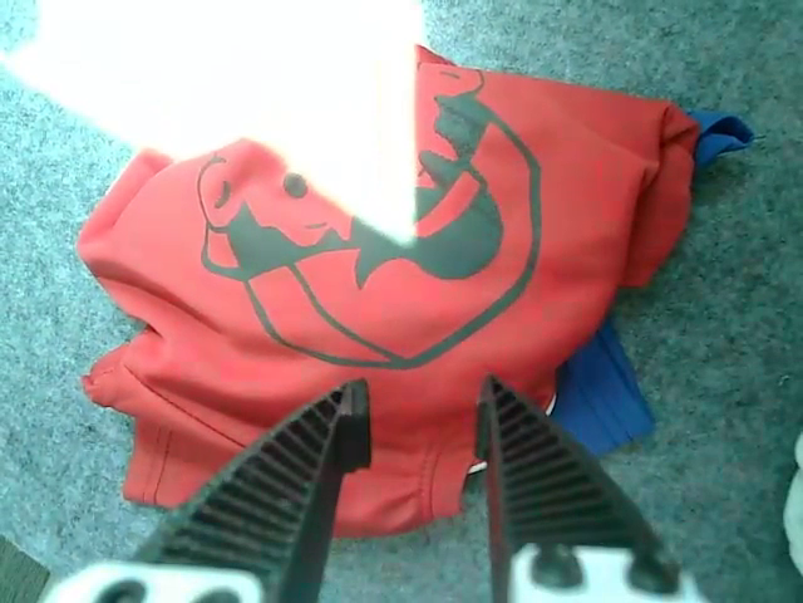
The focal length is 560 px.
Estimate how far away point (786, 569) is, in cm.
23.8
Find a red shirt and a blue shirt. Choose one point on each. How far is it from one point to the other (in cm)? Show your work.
Red shirt: pixel (375, 277), depth ≈ 20.7 cm
Blue shirt: pixel (607, 402), depth ≈ 23.8 cm
Gap in the image plane ≈ 10.9 cm
Depth gap = 23.8 - 20.7 = 3.1 cm
Distance = √(gap in the image plane² + depth gap²) = √(10.9² + 3.1²) = 11.3 cm
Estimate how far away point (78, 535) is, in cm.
28.9
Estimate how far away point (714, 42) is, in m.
0.237
